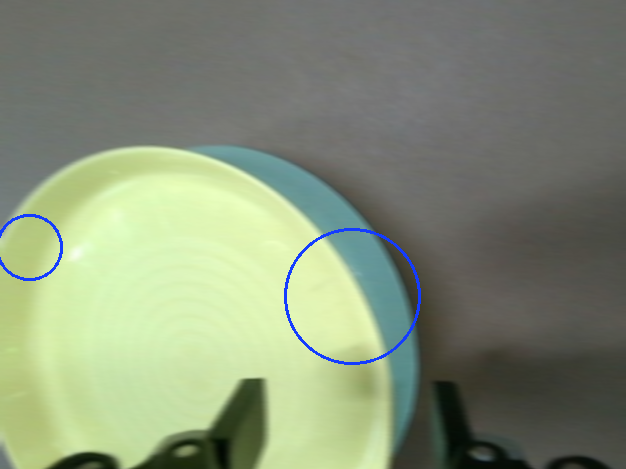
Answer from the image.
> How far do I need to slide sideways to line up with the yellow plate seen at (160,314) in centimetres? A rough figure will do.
left by 9
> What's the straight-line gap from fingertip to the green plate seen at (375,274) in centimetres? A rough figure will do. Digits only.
5
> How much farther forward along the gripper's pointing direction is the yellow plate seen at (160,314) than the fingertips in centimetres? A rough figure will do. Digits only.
6
